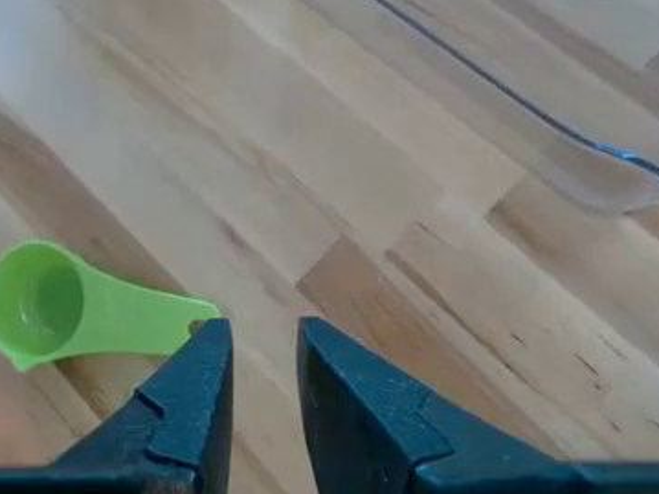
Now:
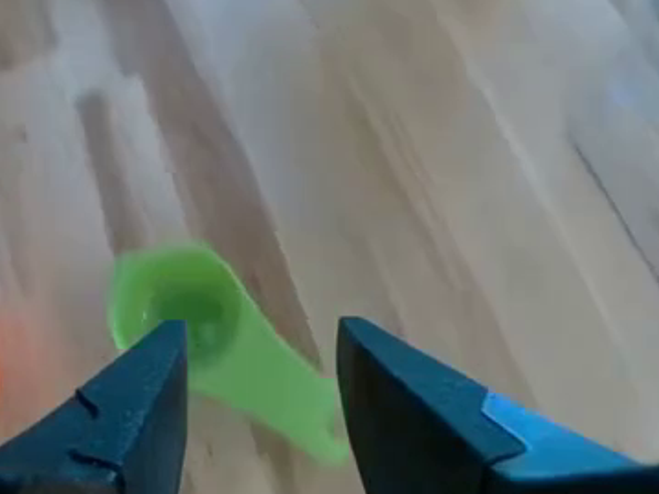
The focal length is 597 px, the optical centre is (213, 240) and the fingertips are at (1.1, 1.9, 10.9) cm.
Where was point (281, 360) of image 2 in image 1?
[145, 301]
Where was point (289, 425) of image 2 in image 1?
[165, 345]
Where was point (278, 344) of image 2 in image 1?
[137, 290]
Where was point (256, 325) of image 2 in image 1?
[109, 284]
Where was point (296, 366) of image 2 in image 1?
[159, 298]
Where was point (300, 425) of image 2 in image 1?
[172, 342]
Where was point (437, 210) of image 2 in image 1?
[212, 108]
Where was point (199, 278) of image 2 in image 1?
[47, 264]
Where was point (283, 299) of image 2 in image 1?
[126, 247]
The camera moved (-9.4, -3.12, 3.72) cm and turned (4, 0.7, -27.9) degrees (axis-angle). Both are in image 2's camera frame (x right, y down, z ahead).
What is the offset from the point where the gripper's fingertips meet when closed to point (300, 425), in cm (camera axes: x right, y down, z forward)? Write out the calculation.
Same point in image 1: (172, 342)
Lens distortion: small
Corrected for the turn = (172, 342) rotated by (-4, -0.7, 27.9) degrees = (111, 351)
Disparity in x = 111 - 300 = -189 px
Pixels from centre = 111 - 213 = -102 px
Depth = (focal length * move right - pixels from centre * move ahead) / disparity = (597 * (-9.4) - (-102) * 3.72) / (-189) = (-5611.8 - (-379.44)) / (-189) = -5232.36 / (-189) = 27.7 cm
Right of the camera = (x - centre x) * depth / focal length = (300 - 213) * 27.7 / 597 = 4.0 cm
Down from the camera = (y - centre y) * depth / focal length = (425 - 240) * 27.7 / 597 = 8.6 cm
Offset = (right, down, depth) - fingertips = (4.0, 8.6, 27.7) - (1.1, 1.9, 10.9) = (2.9, 6.7, 16.8) cm
If I closed now, would that point be between the fingertips? no
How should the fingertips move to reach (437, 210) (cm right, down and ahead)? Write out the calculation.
Same point in image 1: (212, 108)
Lens distortion: small
Corrected for the turn = (212, 108) rotated by (-4, -0.7, 27.9) degrees = (256, 162)
Disparity in x = 256 - 437 = -181 px
Pixels from centre = 256 - 213 = 43 px
Depth = (focal length * move right - pixels from centre * move ahead) / disparity = (597 * (-9.4) - 43 * 3.72) / (-181) = (-5611.8 - 159.96) / (-181) = -5771.76 / (-181) = 31.9 cm
Right of the camera = (x - centre x) * depth / focal length = (437 - 213) * 31.9 / 597 = 12.0 cm
Down from the camera = (y - centre y) * depth / focal length = (210 - 240) * 31.9 / 597 = -1.6 cm
Offset = (right, down, depth) - fingertips = (12.0, -1.6, 31.9) - (1.1, 1.9, 10.9) = (10.9, -3.5, 21.0) cm
If I closed now, would that point be between the fingertips? no
